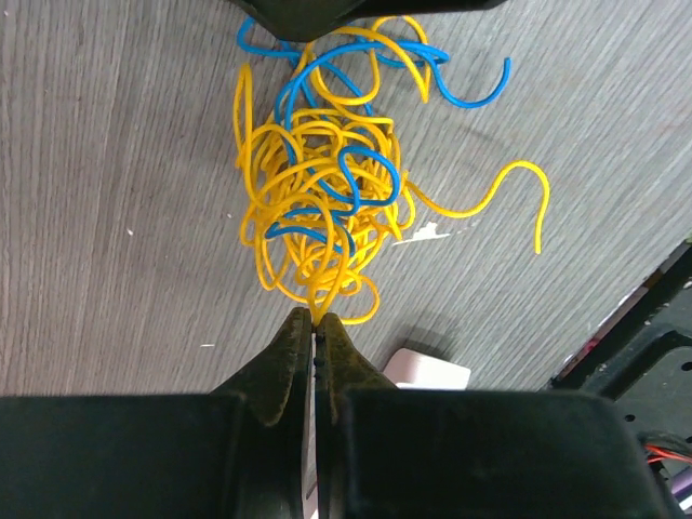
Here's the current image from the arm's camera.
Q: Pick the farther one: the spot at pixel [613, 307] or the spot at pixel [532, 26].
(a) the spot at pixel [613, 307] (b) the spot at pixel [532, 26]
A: (a) the spot at pixel [613, 307]
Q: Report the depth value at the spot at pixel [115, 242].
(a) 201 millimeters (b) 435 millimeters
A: (a) 201 millimeters
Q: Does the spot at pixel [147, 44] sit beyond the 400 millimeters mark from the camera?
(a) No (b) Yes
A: (a) No
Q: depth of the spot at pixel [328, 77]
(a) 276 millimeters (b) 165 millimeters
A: (b) 165 millimeters
